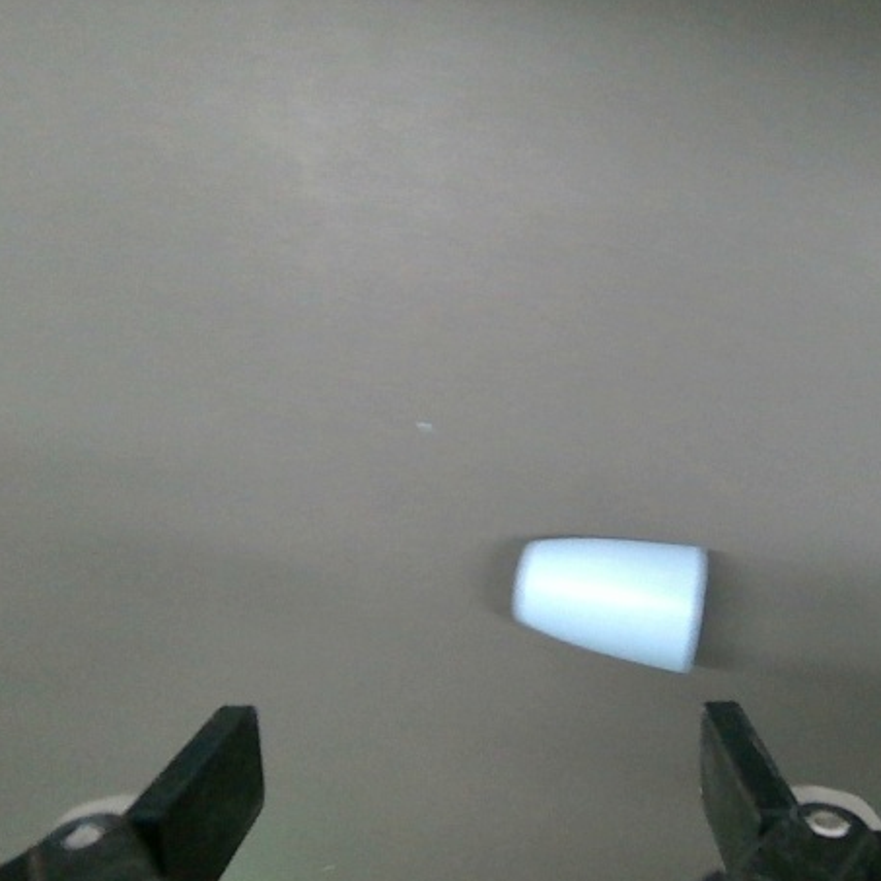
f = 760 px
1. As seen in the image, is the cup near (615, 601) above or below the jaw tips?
above
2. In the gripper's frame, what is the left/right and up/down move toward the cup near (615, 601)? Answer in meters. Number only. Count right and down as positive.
0.059, 0.041
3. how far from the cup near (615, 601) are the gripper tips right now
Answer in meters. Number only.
0.285
